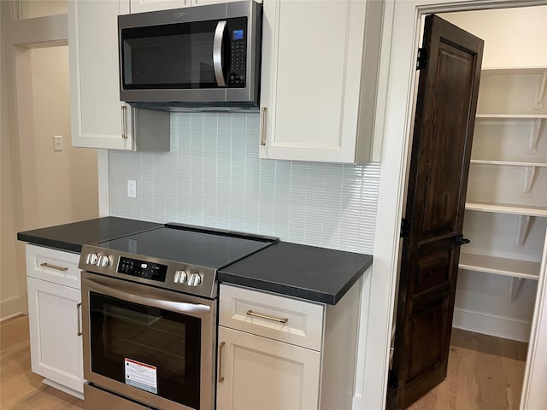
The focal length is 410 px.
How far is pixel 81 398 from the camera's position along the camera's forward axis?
225cm

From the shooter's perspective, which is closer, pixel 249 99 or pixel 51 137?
pixel 249 99

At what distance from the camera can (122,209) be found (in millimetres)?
2686

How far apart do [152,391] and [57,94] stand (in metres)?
2.55

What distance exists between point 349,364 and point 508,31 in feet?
8.31

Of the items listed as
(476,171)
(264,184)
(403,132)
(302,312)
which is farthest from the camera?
(476,171)

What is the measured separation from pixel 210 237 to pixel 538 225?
2381 millimetres

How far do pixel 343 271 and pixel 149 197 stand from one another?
140 cm

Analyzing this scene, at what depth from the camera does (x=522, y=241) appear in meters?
2.96

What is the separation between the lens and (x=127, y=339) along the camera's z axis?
74.6 inches

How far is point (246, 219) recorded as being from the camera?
2.31m

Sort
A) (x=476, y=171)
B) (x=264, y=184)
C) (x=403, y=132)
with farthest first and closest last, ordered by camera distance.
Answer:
(x=476, y=171), (x=264, y=184), (x=403, y=132)

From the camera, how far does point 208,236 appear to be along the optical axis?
2.26 meters

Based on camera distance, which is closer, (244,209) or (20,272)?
(244,209)

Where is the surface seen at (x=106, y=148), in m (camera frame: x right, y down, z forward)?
(-0.94, -0.32, 2.27)

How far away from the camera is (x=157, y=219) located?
2584 millimetres

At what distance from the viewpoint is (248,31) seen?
1739 mm

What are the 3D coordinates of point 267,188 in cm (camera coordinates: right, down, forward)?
(-4, -9, 223)

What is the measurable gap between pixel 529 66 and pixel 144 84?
2396 mm

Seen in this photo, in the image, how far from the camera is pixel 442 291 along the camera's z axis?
2.39 metres

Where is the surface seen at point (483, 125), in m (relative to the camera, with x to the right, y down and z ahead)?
(1.54, -0.58, 2.98)

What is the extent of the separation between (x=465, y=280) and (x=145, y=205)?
2.53 metres

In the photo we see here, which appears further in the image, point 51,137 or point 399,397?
point 51,137
